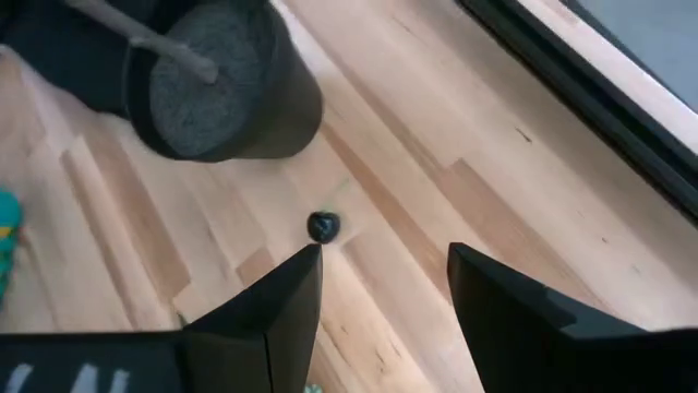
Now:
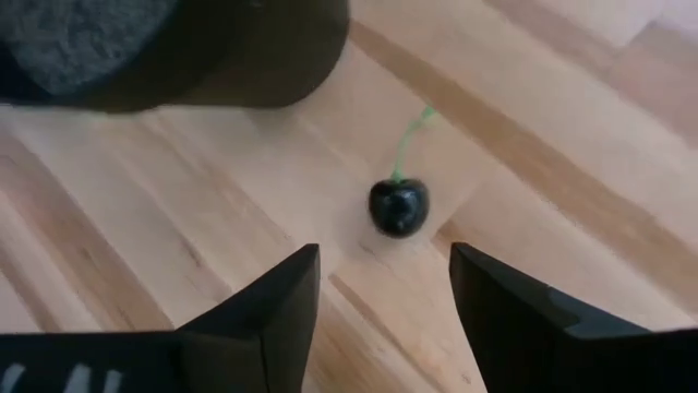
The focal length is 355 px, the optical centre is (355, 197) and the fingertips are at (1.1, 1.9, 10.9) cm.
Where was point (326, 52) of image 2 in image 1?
[306, 135]
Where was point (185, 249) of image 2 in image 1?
[206, 229]
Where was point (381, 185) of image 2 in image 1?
[315, 213]
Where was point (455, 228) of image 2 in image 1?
[353, 246]
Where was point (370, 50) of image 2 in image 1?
[328, 139]
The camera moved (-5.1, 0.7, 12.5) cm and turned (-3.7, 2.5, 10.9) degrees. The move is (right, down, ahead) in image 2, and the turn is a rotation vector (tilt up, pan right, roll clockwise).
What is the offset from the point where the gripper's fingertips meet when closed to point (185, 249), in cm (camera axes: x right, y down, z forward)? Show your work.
Match in image 1: (206, 229)
Lens distortion: small
With the camera's turn undone = (206, 229) rotated by (3.7, -2.5, -10.9) degrees = (195, 236)
Parallax in y = 236 - 249 = -13 px
Pixels from centre = 236 - 197 = 39 px
Depth = (focal length * move down - pixels from centre * move ahead) / parallax = (355 * 0.7 - 39 * 12.5) / (-13) = (248.5 - 487.5) / (-13) = -239 / (-13) = 18.4 cm
Right of the camera = (x - centre x) * depth / focal length = (185 - 355) * 18.4 / 355 = -8.8 cm
Down from the camera = (y - centre y) * depth / focal length = (249 - 197) * 18.4 / 355 = 2.7 cm
Offset = (right, down, depth) - fingertips = (-8.8, 2.7, 18.4) - (1.1, 1.9, 10.9) = (-9.9, 0.8, 7.5) cm
Would the fingertips close on that exact spot? no
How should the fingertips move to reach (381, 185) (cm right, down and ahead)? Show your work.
Match in image 1: (315, 213)
Lens distortion: small
With the camera's turn undone = (315, 213) rotated by (3.7, -2.5, -10.9) degrees = (301, 199)
Parallax in x = 301 - 381 = -80 px
Pixels from centre = 301 - 355 = -54 px
Depth = (focal length * move right - pixels from centre * move ahead) / parallax = (355 * (-5.1) - (-54) * 12.5) / (-80) = (-1810.5 - (-675)) / (-80) = -1135.5 / (-80) = 14.2 cm
Right of the camera = (x - centre x) * depth / focal length = (381 - 355) * 14.2 / 355 = 1.0 cm
Down from the camera = (y - centre y) * depth / focal length = (185 - 197) * 14.2 / 355 = -0.5 cm
Offset = (right, down, depth) - fingertips = (1.0, -0.5, 14.2) - (1.1, 1.9, 10.9) = (-0.1, -2.4, 3.3) cm
Would the fingertips close on that exact spot? no
